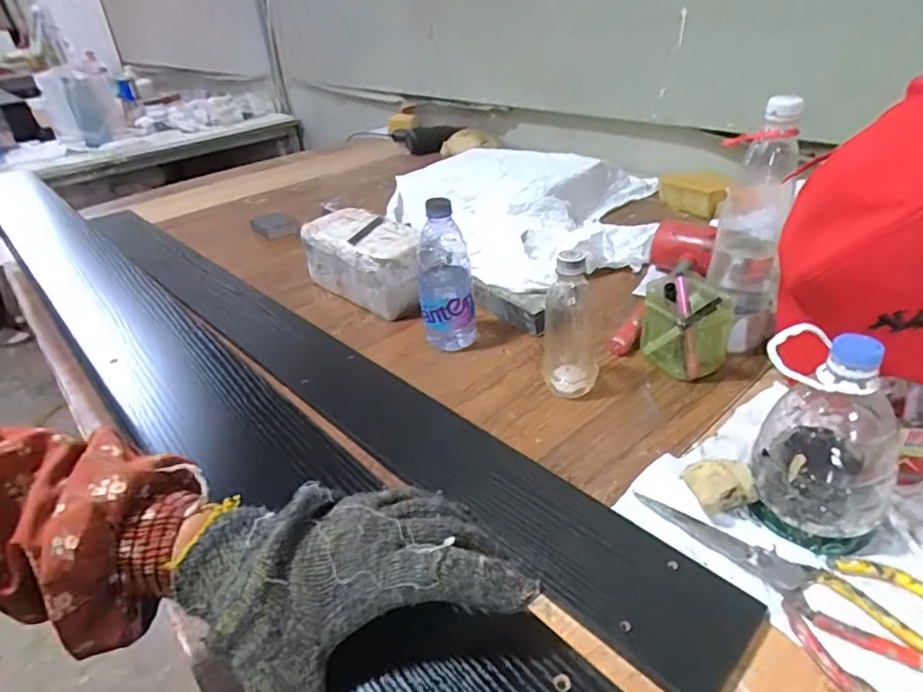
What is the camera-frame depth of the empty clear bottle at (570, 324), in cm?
61.9
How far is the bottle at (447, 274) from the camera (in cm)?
70.7
